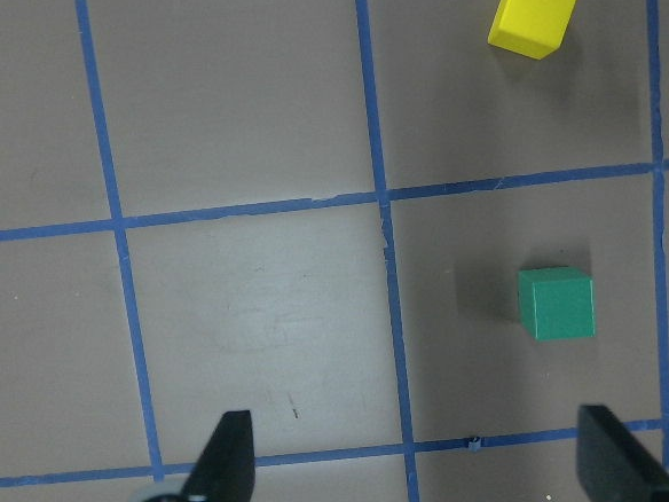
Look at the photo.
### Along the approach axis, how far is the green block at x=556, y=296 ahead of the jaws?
approximately 26.3 centimetres

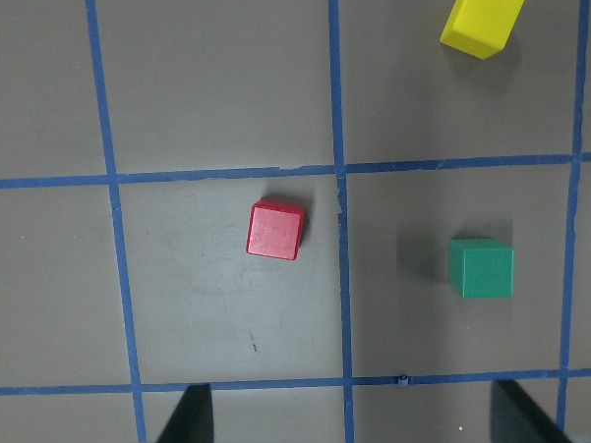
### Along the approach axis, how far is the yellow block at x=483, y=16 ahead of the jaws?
approximately 26.2 centimetres

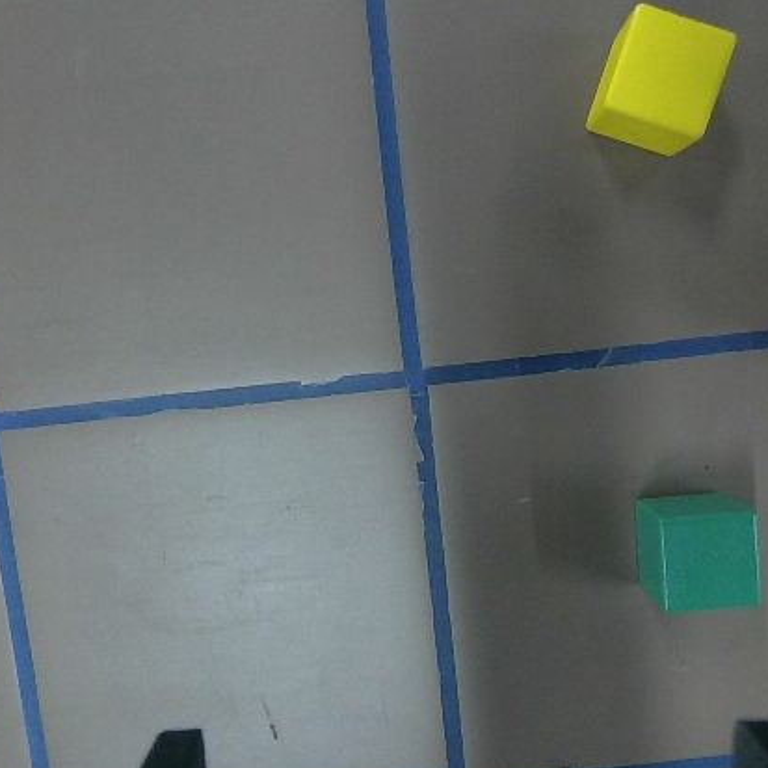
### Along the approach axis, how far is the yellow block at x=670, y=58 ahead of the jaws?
approximately 26.3 centimetres

